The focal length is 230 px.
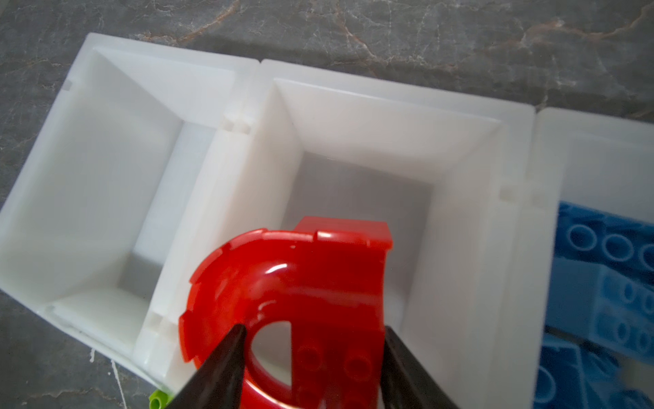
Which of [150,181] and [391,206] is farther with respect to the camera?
[150,181]

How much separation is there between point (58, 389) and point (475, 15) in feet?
1.45

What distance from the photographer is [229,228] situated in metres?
0.11

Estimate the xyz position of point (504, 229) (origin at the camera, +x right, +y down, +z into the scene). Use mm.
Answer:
(69, 9, 83)

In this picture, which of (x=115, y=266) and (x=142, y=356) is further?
(x=115, y=266)

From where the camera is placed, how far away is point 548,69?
16.7 cm

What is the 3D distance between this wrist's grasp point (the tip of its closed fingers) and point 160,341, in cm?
6.4

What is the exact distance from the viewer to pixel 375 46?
19.4 centimetres

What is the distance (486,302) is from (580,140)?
66mm

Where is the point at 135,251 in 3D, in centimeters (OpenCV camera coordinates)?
(-14.8, 3.6, 19.0)

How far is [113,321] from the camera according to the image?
0.15 meters

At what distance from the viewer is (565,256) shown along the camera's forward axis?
122 millimetres

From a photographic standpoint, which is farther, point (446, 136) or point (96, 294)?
point (96, 294)

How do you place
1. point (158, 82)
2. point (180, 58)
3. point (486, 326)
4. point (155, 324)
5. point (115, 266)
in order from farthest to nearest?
point (115, 266) → point (158, 82) → point (180, 58) → point (155, 324) → point (486, 326)

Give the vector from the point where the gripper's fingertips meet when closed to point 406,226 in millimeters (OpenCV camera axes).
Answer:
(64, -36, 63)

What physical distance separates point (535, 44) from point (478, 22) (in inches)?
1.70

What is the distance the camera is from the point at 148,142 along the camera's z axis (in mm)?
181

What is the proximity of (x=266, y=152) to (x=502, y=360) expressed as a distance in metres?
0.12

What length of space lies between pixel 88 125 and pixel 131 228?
0.08m

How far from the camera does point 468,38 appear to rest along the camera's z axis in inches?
7.17

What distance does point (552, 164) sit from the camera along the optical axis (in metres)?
0.08

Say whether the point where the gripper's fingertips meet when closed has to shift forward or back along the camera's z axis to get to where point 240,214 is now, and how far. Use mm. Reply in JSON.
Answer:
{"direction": "forward", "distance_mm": 18}

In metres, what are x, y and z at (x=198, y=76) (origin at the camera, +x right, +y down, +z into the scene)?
(-0.068, -0.069, 0.133)

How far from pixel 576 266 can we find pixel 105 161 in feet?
0.91

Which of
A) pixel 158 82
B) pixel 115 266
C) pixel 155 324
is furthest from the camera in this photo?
pixel 115 266

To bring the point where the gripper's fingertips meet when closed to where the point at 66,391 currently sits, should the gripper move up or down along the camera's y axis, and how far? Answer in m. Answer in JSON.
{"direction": "down", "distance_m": 0.091}

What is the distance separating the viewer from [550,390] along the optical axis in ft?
0.31
